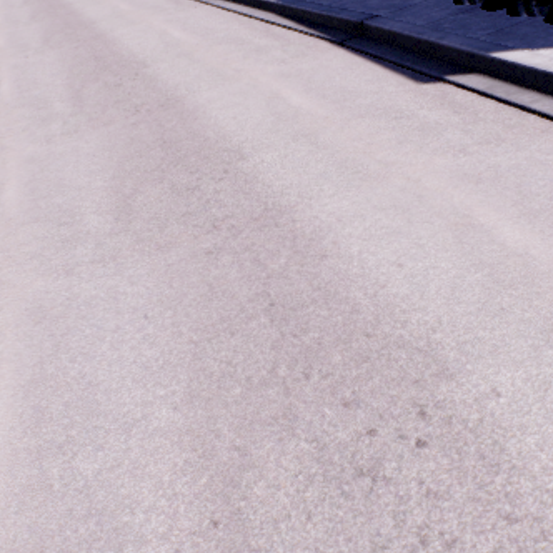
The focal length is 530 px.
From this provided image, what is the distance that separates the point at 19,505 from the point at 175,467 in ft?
2.84

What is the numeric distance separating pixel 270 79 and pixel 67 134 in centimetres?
309

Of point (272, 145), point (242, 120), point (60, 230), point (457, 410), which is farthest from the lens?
point (242, 120)

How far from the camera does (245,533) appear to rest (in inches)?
102

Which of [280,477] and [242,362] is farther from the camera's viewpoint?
[242,362]

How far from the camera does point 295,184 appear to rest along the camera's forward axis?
5.15 meters

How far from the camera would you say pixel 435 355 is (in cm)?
319

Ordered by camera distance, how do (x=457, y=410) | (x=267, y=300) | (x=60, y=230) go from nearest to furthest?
(x=457, y=410) < (x=267, y=300) < (x=60, y=230)

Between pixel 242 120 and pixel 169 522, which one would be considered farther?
pixel 242 120

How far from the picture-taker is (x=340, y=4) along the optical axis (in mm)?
9651

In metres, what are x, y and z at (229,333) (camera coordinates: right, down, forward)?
(-0.33, 0.38, 3.67)

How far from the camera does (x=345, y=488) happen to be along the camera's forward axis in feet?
8.74

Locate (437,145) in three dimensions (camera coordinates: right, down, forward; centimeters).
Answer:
(159, -130, 522)

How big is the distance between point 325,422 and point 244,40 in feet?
28.8

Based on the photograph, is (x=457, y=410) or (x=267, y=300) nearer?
(x=457, y=410)

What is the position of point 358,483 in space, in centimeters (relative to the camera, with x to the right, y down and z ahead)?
(40, 100, 267)

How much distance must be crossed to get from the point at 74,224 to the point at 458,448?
421 cm

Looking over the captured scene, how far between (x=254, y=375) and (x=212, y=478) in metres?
0.69

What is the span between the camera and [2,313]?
14.3ft

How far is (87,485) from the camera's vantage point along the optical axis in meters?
2.95

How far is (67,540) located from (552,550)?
223cm

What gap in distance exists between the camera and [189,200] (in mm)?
5290

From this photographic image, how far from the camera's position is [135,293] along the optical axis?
423cm
